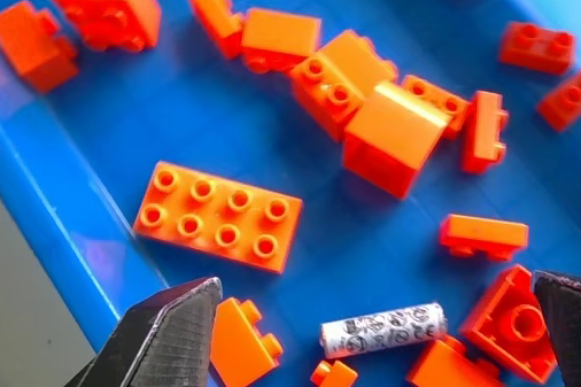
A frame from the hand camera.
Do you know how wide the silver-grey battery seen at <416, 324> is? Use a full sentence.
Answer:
The real width of the silver-grey battery seen at <416, 324> is roughly 13 millimeters.
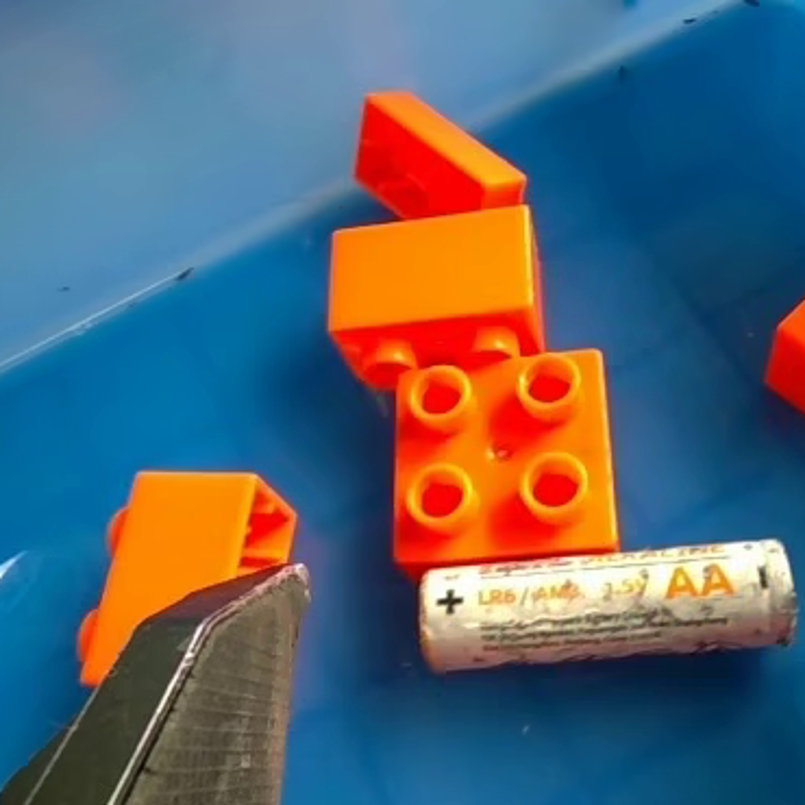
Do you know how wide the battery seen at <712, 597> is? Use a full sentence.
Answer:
The real width of the battery seen at <712, 597> is roughly 13 millimeters.
